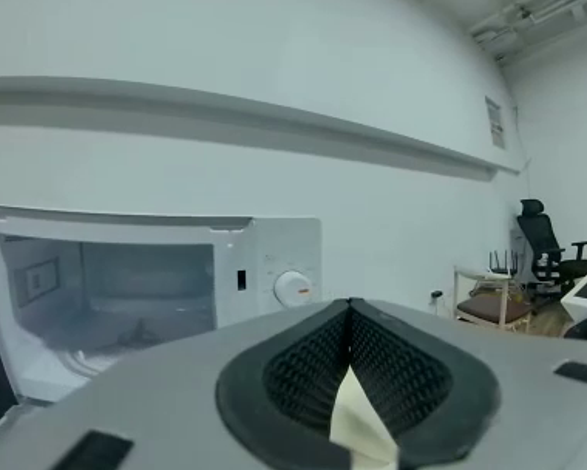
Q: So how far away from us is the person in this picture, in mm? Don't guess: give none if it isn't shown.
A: none
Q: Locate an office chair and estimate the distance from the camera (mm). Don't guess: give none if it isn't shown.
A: x=549, y=246, 1472 mm
